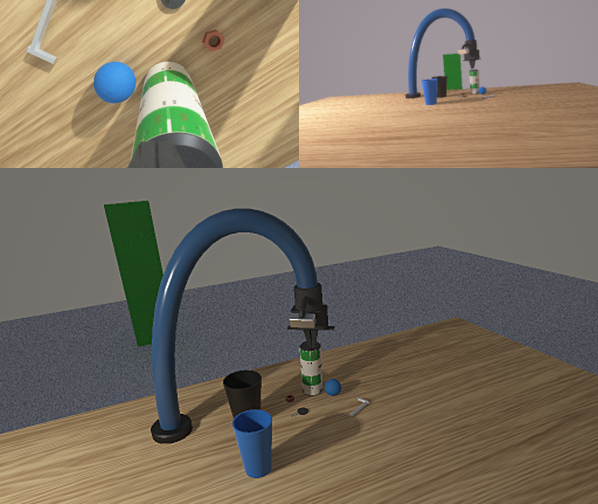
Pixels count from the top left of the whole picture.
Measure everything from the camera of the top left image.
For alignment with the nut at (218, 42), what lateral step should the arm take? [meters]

0.068 meters to the right

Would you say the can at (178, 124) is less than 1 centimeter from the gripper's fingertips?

no

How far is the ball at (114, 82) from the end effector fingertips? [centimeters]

about 11.0 centimeters

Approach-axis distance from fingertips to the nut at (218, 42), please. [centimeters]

about 13.5 centimeters

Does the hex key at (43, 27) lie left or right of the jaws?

left

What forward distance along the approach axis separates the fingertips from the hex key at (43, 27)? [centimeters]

about 13.8 centimeters

